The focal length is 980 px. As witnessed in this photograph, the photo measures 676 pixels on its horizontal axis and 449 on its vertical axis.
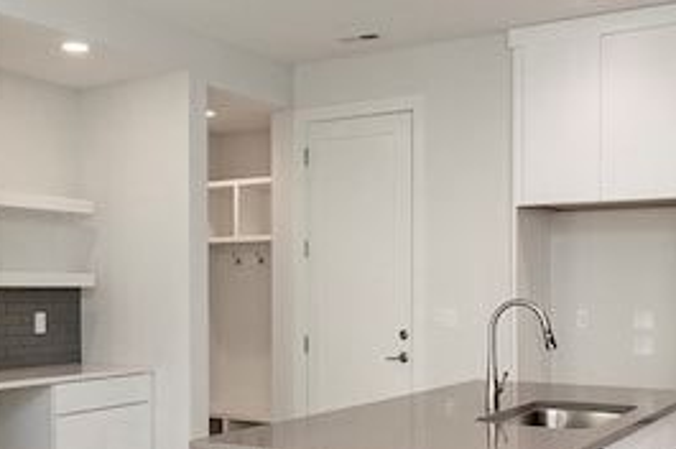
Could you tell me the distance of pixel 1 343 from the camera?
5.22 meters

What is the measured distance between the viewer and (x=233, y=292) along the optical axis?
6895 millimetres

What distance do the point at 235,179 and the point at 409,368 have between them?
2009 millimetres

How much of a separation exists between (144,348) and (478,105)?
7.48 feet

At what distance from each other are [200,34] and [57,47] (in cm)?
85

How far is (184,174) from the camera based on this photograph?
5.30 meters

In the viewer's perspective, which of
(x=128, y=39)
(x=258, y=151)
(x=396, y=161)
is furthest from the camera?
(x=258, y=151)

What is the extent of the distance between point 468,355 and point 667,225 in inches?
50.1

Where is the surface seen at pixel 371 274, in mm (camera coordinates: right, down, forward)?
(195, 302, 5847)

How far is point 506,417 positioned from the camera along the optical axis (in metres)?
3.21

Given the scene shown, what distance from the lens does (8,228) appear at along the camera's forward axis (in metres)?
5.34

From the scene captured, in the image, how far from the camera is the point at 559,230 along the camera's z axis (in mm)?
5734

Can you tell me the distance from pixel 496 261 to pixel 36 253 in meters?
2.54

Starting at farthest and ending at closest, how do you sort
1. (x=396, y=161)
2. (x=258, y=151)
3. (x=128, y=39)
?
(x=258, y=151) → (x=396, y=161) → (x=128, y=39)

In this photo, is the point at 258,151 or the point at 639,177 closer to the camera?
the point at 639,177

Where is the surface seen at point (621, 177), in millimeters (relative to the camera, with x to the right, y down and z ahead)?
(1434, -228, 5093)

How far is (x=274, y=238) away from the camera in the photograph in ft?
20.4

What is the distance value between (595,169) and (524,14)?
869 millimetres

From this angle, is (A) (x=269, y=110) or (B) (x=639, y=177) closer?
(B) (x=639, y=177)

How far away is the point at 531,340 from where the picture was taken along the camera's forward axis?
18.2 ft

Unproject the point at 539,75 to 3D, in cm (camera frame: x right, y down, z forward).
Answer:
(106, -77, 536)

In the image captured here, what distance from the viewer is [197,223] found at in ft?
17.4

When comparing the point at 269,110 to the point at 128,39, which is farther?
the point at 269,110
